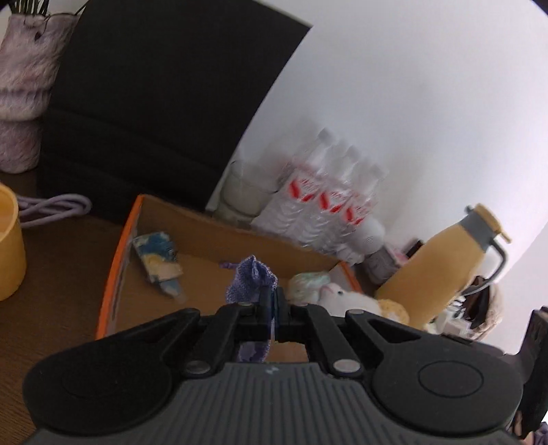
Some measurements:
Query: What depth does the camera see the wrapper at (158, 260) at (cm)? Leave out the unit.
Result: 27.3
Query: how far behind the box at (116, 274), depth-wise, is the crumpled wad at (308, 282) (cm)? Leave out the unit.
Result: 17.5
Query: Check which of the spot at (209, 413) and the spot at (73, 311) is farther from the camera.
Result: spot at (73, 311)
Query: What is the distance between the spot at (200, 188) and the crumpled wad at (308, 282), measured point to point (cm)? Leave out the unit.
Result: 19.6
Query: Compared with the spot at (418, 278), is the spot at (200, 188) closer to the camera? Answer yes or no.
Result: Yes.
